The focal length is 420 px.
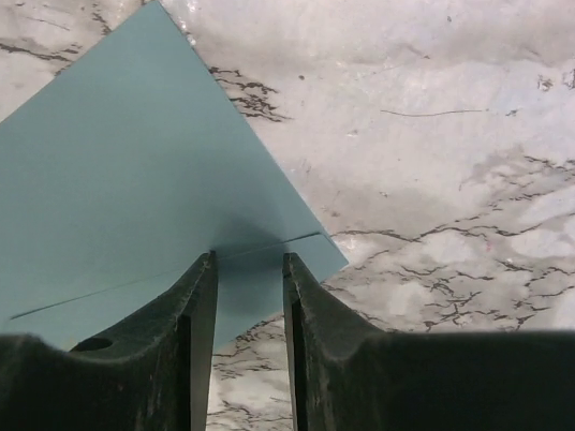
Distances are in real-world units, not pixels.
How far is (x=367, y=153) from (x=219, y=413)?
12.6 centimetres

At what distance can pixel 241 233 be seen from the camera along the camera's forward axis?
0.493ft

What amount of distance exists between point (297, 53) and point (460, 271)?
10.7 cm

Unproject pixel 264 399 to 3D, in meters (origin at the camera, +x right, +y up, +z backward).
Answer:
(-0.010, -0.079, -0.182)

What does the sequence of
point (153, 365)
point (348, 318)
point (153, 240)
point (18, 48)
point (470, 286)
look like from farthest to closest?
point (470, 286) → point (153, 240) → point (18, 48) → point (348, 318) → point (153, 365)

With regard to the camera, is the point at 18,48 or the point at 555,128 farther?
the point at 555,128

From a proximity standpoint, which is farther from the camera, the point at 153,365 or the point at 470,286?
the point at 470,286

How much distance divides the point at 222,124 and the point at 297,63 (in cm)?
3.1

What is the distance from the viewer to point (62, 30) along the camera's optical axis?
119 mm

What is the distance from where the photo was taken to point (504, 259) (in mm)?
172

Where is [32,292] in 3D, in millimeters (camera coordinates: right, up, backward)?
(-92, -28, -147)

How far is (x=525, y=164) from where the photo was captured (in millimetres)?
157

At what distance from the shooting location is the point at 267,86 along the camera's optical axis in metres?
0.13

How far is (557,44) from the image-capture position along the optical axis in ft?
0.46

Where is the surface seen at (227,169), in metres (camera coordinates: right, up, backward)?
(-0.020, 0.015, -0.141)

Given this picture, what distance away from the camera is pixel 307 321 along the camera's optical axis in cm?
8.7

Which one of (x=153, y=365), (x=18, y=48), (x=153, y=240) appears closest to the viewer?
(x=153, y=365)

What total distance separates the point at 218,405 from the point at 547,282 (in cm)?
14.8

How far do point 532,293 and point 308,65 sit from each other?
13.4cm

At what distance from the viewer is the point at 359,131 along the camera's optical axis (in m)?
0.14

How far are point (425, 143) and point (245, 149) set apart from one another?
0.206 ft

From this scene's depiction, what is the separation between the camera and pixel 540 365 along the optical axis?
0.03 m

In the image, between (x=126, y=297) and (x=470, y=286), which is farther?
(x=470, y=286)
